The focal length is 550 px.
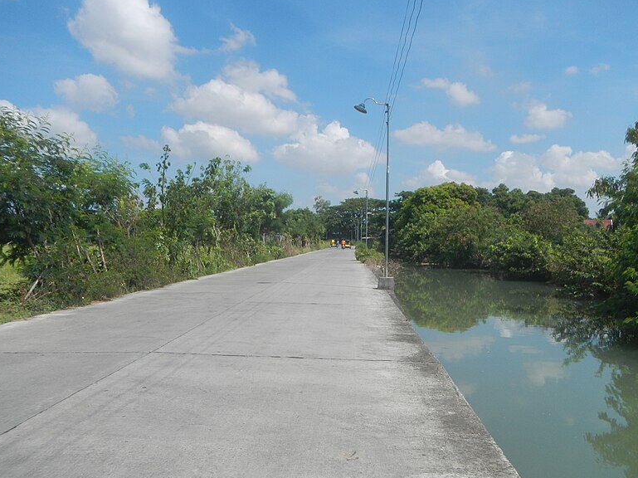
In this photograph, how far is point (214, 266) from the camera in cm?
2776

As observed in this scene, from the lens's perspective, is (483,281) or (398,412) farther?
(483,281)

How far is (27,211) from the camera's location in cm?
1135

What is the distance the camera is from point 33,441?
4.53 metres

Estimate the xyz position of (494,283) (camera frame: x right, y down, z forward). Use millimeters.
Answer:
(9454, 2398, 29560)

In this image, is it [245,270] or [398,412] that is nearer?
[398,412]

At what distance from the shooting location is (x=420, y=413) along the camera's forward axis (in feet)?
18.1

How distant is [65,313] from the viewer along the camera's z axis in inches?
467

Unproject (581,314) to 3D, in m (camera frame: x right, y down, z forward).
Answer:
(8.15, 2.36, 17.01)

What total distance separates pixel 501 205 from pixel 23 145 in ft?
222

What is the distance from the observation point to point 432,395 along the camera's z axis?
6221mm

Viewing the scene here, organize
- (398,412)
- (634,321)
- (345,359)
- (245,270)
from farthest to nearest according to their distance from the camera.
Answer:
(245,270)
(634,321)
(345,359)
(398,412)

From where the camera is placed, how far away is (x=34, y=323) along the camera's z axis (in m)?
10.5

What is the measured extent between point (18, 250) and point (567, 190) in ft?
260

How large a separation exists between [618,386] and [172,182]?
17842mm

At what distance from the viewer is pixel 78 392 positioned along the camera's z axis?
5.89m

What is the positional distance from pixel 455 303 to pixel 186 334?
1278cm

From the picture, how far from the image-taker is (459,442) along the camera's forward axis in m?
4.79

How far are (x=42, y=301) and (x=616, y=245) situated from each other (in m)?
18.3

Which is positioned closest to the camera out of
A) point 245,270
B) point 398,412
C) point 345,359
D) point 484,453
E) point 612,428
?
point 484,453

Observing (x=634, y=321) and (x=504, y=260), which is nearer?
(x=634, y=321)

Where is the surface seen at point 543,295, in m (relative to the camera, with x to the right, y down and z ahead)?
(9.37, 2.38, 22.89)

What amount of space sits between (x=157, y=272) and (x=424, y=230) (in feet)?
101
